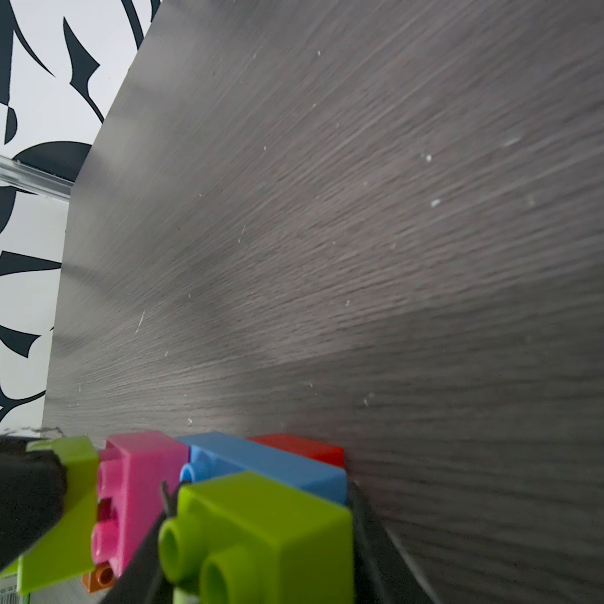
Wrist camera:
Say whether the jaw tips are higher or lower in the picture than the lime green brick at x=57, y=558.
higher

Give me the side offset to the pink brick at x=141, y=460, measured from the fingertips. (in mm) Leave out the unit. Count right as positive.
-40

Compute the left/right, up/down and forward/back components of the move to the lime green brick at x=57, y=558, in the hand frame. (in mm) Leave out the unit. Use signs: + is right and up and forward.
[-59, -9, -11]

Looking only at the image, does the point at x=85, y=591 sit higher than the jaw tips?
no

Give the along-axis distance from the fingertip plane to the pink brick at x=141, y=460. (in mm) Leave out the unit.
6

